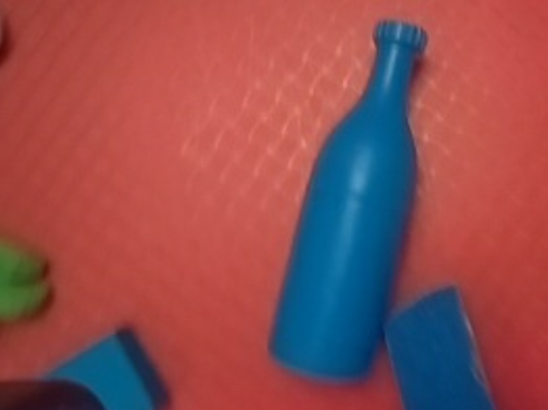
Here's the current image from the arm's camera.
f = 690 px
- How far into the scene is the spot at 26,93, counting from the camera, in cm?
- I'd say 22.6cm.
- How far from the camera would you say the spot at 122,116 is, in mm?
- 222mm, roughly.
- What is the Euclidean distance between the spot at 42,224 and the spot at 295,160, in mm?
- I get 81mm.
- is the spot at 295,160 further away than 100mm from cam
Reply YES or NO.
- YES.
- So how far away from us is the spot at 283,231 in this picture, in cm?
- About 21.4cm.
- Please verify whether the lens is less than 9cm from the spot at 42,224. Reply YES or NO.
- NO.
